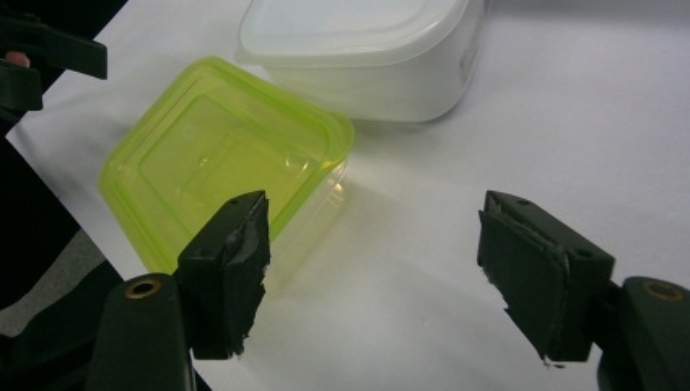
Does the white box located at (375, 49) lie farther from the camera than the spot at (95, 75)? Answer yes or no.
No.
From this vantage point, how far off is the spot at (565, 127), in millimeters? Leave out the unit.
170
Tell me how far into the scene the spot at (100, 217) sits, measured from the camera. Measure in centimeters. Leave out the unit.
29.0
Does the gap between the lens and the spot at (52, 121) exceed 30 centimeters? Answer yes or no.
Yes.
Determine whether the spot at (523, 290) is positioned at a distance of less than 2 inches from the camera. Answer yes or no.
No.
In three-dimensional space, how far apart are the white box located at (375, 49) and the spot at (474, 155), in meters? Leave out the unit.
0.075
